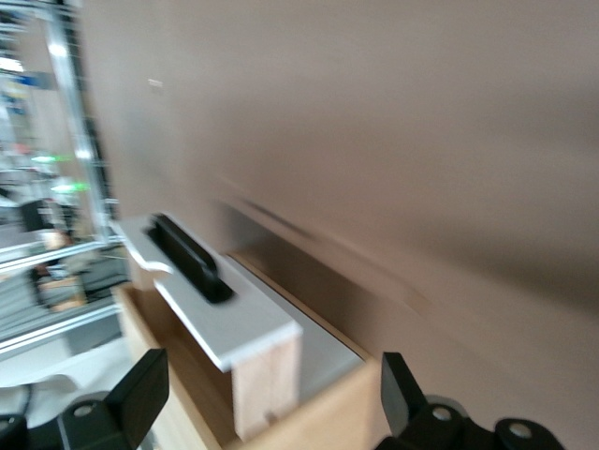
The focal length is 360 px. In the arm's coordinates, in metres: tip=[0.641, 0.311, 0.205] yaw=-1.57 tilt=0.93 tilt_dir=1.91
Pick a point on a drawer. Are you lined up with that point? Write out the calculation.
Drawer: at (331, 417)
Going straight down, the gripper lands at: (489, 238)
Offset right in the image ~ -0.101 m
Offset up in the image ~ -0.236 m
Image right, in the arm's axes = (cos(yaw), sin(yaw)) = (cos(-1.57), sin(-1.57)) = (0.001, -1.000)
Image up, in the arm's axes = (-sin(yaw), cos(yaw)) = (1.000, 0.001)
Move = offset right * image right + offset up * image up = -0.101 * (0.001, -1.000) + (-0.236) * (1.000, 0.001) = (-0.236, 0.101) m
Target = tip + move = (0.641, 0.311) + (-0.236, 0.101) = (0.405, 0.412) m
Distance to move = sqrt((-0.236)**2 + 0.101**2) = 0.257 m
Lined up (within 0.02 m)? 0.257 >= 0.02, so no
